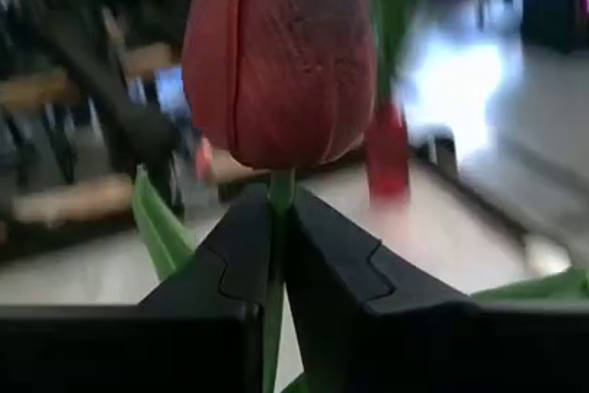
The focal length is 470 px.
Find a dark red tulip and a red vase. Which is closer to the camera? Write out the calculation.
Dark red tulip: pixel (278, 42), depth ~ 8.2 cm
Red vase: pixel (384, 137), depth ~ 55.8 cm
Compare the depths: 8.2 < 55.8
Answer: dark red tulip
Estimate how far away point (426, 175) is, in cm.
63.0
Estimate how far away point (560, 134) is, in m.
2.269
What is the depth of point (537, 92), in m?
2.739
